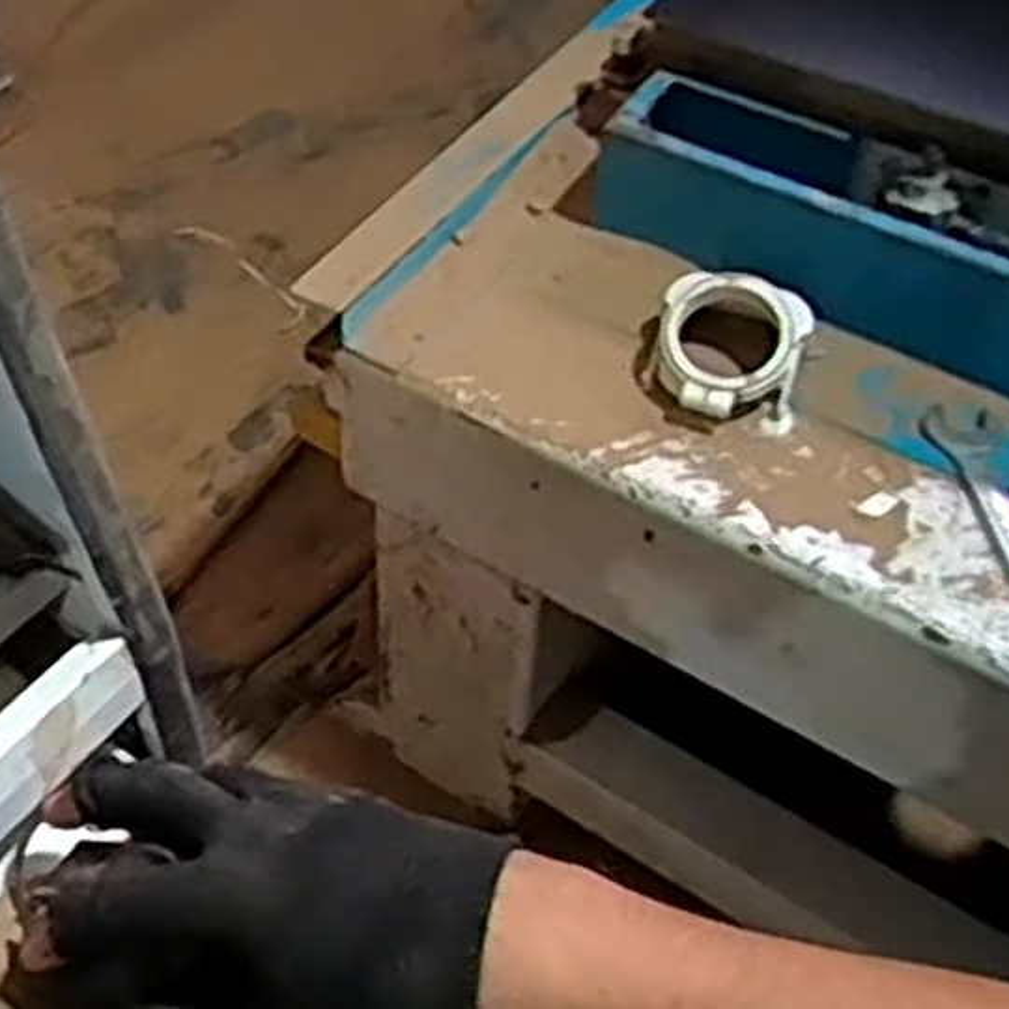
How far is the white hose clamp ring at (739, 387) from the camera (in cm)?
119.7
